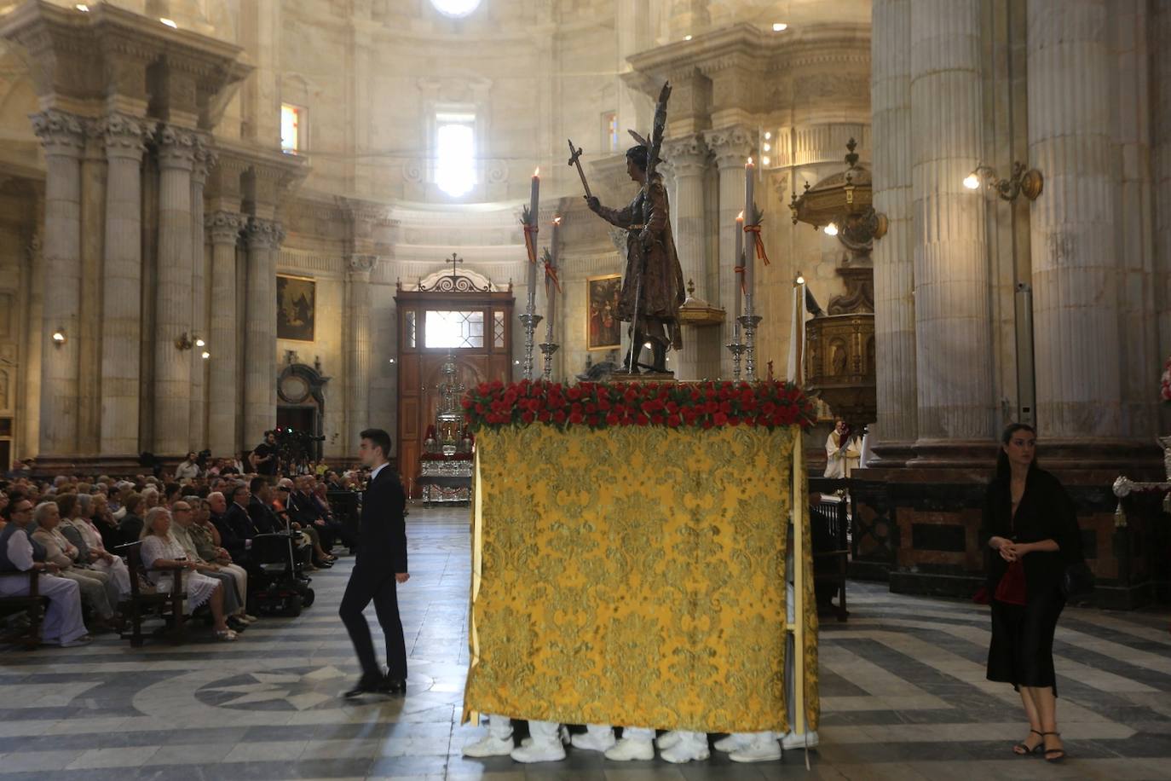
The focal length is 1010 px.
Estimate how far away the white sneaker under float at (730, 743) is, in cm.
535.9
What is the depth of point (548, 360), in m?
6.893
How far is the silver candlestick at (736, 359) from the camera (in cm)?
875.0
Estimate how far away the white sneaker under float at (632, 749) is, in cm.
527.7
